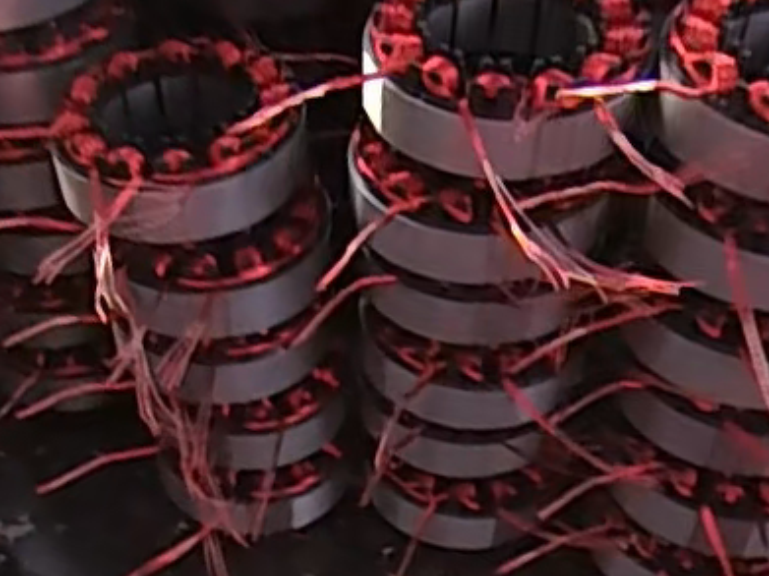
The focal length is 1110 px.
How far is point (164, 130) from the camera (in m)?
0.37
